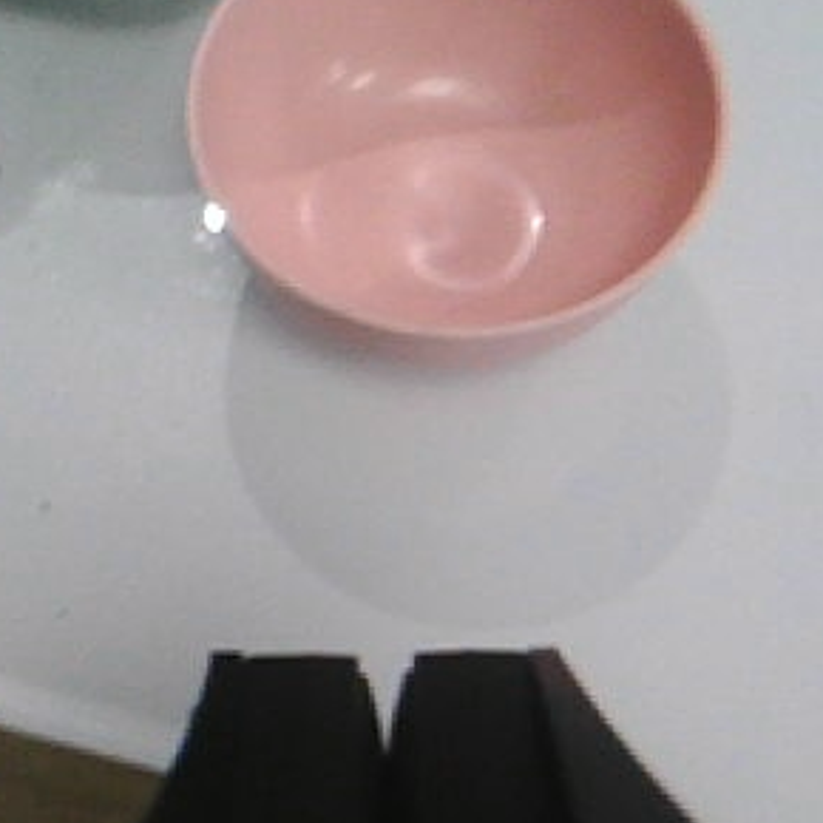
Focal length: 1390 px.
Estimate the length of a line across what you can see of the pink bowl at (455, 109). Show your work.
Actual size ≈ 13.5 cm
Edge pixels: (191, 117), (719, 117)
Apparent size = 719 - 191 = 528 px
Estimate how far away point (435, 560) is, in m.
0.358
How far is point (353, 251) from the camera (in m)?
0.383
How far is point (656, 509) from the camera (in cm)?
36.4
